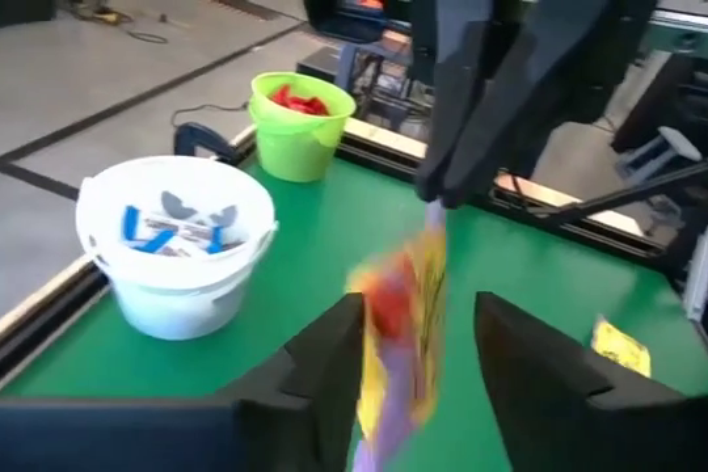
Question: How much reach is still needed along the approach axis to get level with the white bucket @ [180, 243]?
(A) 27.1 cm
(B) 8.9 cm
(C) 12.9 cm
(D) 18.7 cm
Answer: A

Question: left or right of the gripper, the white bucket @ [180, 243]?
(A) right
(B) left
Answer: B

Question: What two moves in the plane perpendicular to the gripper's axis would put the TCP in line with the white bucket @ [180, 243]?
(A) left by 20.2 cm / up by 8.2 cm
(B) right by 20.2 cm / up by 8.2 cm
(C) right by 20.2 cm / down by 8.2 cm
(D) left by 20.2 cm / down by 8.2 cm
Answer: D

